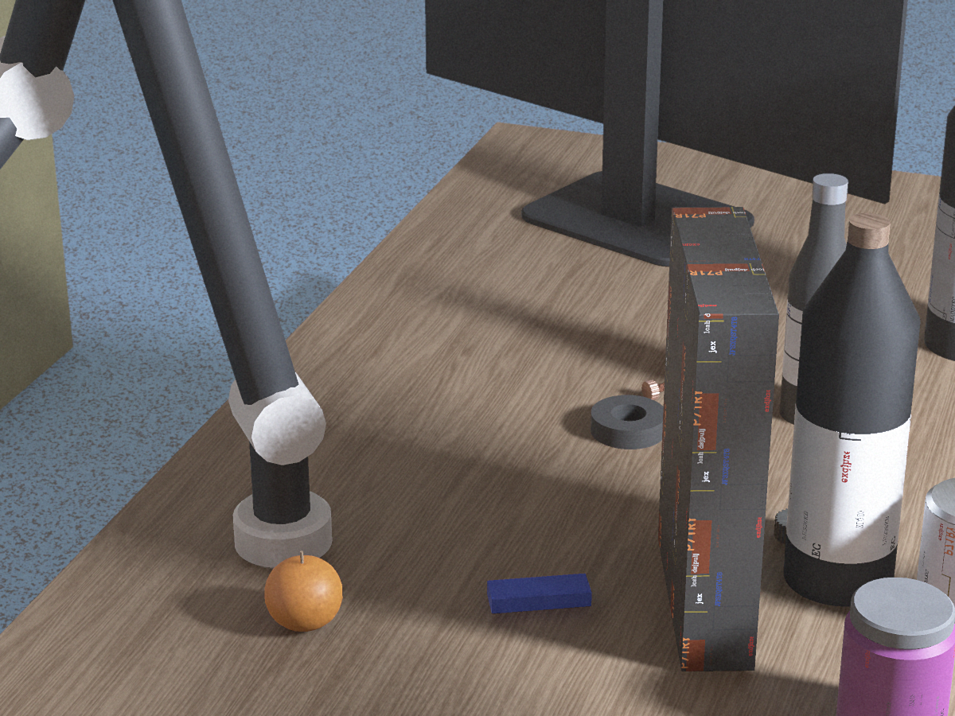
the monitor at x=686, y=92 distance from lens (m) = 2.24
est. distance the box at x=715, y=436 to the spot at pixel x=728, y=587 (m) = 0.13
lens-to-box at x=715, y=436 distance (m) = 1.50
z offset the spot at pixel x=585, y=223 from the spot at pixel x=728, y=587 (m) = 0.76
